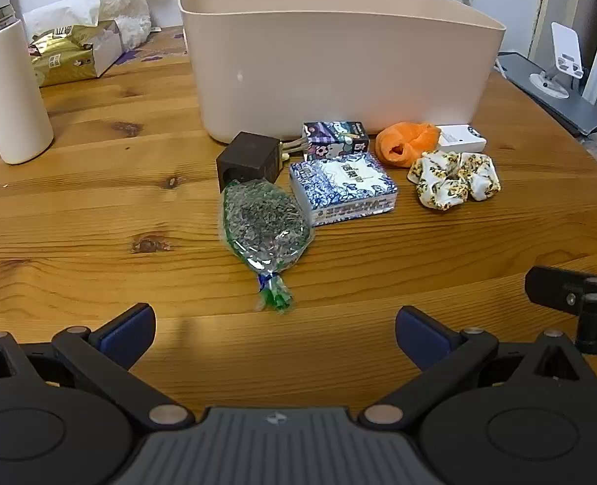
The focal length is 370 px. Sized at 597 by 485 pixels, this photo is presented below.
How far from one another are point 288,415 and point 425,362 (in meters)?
0.069

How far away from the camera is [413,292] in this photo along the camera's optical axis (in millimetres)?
210

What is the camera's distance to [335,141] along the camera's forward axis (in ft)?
0.892

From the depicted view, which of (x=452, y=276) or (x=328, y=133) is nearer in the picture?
(x=452, y=276)

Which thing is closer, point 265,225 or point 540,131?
point 265,225

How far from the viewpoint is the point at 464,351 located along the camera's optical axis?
8.6 centimetres

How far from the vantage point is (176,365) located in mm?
171

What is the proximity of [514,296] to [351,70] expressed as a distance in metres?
0.197

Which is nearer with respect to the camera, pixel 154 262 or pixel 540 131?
pixel 154 262

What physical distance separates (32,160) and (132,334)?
0.927ft

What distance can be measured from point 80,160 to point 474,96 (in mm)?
370

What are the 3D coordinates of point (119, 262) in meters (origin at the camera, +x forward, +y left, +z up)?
(0.212, 0.113, -0.014)

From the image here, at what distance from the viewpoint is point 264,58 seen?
23.0cm

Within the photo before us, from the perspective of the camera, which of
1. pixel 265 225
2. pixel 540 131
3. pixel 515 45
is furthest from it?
pixel 515 45

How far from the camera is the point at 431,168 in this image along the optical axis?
9.90 inches

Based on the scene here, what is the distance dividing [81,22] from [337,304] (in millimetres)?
504

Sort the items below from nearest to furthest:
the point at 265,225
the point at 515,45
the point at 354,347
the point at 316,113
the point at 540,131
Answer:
1. the point at 354,347
2. the point at 265,225
3. the point at 316,113
4. the point at 540,131
5. the point at 515,45

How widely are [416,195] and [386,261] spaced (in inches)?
2.89

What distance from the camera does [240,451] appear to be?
52mm

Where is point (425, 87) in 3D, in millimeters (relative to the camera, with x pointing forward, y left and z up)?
(276, -108, 128)

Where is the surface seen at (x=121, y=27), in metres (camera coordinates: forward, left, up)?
(0.444, 0.270, 0.329)

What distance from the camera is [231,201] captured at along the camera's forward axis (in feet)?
0.704

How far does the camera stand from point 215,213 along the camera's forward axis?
0.245 metres
